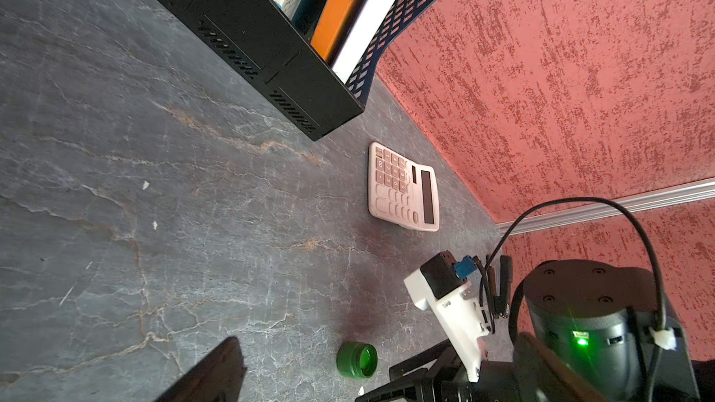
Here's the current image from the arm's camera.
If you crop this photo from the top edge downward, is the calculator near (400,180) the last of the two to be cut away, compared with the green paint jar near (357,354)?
no

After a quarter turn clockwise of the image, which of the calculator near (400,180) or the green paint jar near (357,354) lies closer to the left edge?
the green paint jar

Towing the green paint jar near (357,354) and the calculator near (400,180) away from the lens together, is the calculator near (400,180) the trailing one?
no

